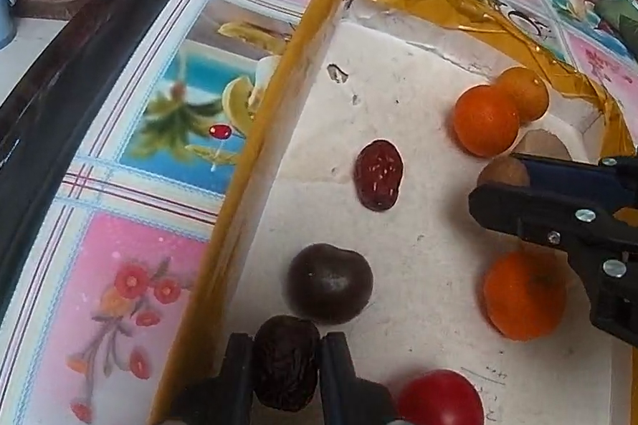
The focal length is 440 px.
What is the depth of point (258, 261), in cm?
15.5
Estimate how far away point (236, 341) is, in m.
0.11
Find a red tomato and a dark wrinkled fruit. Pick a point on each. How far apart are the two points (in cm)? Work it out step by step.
Red tomato: pixel (440, 400), depth ≈ 11.8 cm
Dark wrinkled fruit: pixel (284, 368), depth ≈ 11.0 cm
Difference in the image plane ≈ 4.8 cm
Depth difference = 11.8 - 11.0 = 0.8 cm
Total distance = sqrt(difference in the image plane^2 + depth difference^2) = sqrt(4.8^2 + 0.8^2) = 4.9 cm
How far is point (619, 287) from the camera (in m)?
0.09
